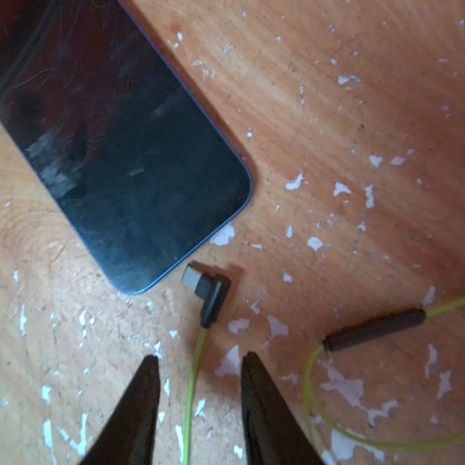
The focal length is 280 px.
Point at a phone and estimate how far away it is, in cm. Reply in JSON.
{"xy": [139, 169], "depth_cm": 11.8}
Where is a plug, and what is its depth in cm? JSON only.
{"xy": [211, 286], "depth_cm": 11.4}
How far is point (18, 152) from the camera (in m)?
0.130
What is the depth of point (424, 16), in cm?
11.0
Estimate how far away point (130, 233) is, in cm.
11.8
